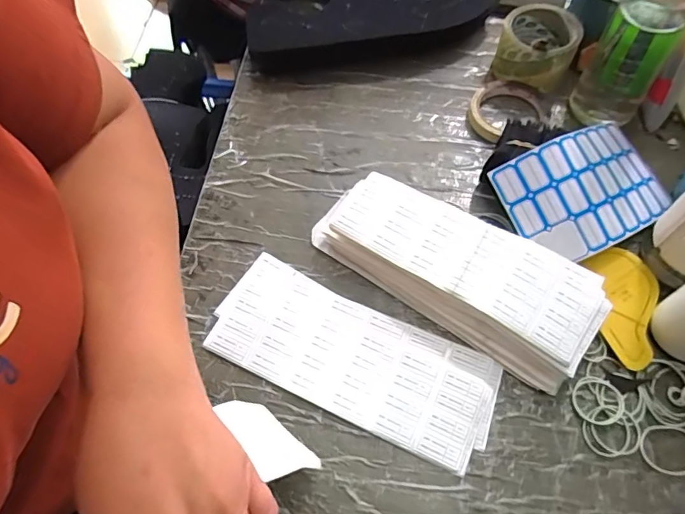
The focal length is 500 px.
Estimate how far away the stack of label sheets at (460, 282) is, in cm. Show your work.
Endpoints: (335, 204), (589, 347)
True span ≈ 28.9 cm
Span in pixels = √((589 − 335)² + (347 − 204)²) = 291 px
Distance = focal length × true span / span in pixels = 500 × 28.9 / 291 = 49.7 cm
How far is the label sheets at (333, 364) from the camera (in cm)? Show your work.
Endpoints: (218, 306), (488, 433)
True span ≈ 28.5 cm
Span in pixels = √((488 − 218)² + (433 − 306)²) = 298 px
Distance = focal length × true span / span in pixels = 500 × 28.5 / 298 = 47.8 cm
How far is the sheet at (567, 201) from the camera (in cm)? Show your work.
Endpoints: (514, 228), (643, 161)
True span ≈ 15.2 cm
Span in pixels = √((643 − 514)² + (228 − 161)²) = 145 px
Distance = focal length × true span / span in pixels = 500 × 15.2 / 145 = 52.4 cm
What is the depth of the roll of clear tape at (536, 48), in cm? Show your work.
Endpoints: (550, 4), (526, 85)
True span ≈ 10.5 cm
Span in pixels = √((550 − 526)² + (85 − 4)²) = 84 px
Distance = focal length × true span / span in pixels = 500 × 10.5 / 84 = 62.5 cm
